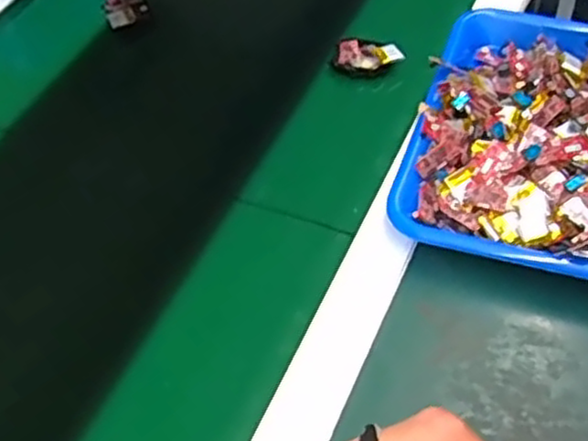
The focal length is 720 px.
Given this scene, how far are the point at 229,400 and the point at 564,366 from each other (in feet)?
0.678

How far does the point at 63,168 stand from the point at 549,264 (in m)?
0.634

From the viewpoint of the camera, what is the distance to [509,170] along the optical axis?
469mm

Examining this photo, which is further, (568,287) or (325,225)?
(325,225)

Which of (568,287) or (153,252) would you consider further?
(153,252)

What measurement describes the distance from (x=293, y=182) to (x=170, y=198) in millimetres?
416

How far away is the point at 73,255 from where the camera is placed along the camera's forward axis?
916mm

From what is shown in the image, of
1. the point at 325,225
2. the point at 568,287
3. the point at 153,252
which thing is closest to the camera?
the point at 568,287

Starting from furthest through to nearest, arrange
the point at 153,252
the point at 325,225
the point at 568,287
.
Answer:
1. the point at 153,252
2. the point at 325,225
3. the point at 568,287

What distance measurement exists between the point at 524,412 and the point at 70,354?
0.655 metres

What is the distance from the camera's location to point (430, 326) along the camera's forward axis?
1.454 ft

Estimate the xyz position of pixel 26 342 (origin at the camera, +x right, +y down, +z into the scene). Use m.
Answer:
(-0.320, 0.149, 0.894)

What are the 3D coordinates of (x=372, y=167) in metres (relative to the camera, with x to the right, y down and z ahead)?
(0.059, -0.039, 0.539)

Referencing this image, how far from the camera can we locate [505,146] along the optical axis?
19.29 inches

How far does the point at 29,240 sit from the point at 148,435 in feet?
1.735

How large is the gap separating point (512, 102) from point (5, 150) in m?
0.601

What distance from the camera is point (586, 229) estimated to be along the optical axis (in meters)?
0.436

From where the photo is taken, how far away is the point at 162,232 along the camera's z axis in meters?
0.931

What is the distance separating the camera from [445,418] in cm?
31.0

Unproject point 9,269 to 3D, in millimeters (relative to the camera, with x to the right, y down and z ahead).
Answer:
(-334, 61, 891)

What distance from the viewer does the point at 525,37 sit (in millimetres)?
586

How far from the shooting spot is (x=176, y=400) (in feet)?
1.463
